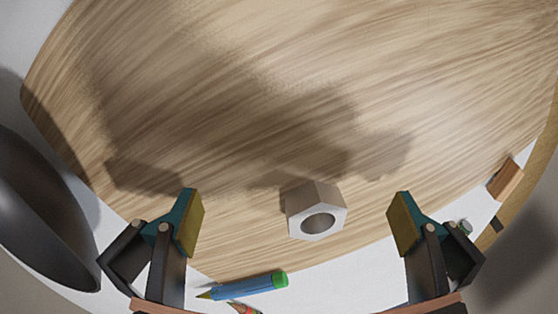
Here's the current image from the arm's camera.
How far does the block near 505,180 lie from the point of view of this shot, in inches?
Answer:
5.6 inches
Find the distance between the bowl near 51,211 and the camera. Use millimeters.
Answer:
60 millimeters
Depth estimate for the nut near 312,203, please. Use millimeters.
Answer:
109 millimeters
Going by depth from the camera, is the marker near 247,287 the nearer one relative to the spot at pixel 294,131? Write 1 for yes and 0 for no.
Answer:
0
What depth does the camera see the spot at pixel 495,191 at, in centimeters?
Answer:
15.2 centimeters
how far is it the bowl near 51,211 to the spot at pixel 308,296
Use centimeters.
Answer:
28.6 centimeters
